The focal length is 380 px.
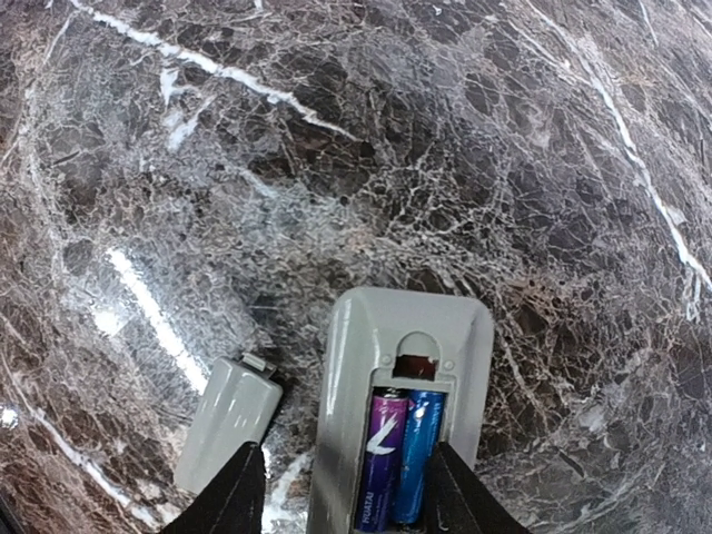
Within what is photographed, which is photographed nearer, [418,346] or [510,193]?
[418,346]

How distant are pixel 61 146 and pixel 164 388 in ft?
0.400

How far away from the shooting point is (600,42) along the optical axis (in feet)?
0.450

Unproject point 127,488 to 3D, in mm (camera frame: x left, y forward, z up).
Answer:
(86, 116, -87)

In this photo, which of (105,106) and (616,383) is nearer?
(616,383)

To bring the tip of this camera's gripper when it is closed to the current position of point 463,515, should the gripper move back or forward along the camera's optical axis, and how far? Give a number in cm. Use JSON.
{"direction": "back", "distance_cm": 3.1}

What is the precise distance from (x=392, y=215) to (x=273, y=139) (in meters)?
0.052

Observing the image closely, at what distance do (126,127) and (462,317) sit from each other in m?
0.151

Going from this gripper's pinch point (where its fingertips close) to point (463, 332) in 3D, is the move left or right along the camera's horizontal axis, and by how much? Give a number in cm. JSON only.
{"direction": "right", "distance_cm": 3.3}

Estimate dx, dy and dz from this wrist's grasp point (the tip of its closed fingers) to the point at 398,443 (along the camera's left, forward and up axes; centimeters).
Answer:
(-1.4, 0.2, 0.4)

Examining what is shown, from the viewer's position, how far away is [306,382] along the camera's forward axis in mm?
121

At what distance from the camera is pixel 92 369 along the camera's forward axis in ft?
0.405

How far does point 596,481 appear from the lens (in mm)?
111

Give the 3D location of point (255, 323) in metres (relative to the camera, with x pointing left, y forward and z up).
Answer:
(0.030, 0.124, -0.018)

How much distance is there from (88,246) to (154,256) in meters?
0.034

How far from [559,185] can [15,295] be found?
0.237 m

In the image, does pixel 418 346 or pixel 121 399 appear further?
pixel 121 399

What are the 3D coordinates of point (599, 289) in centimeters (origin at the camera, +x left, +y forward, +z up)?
(-9.5, 12.1, -0.8)

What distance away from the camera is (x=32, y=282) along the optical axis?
5.09 inches

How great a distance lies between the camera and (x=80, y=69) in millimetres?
144

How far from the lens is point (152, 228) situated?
130mm

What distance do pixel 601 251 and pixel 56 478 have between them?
0.809 ft

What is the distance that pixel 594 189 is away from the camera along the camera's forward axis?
0.416ft

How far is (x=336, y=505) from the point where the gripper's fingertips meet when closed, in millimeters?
16

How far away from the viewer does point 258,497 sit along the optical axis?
0.277 feet
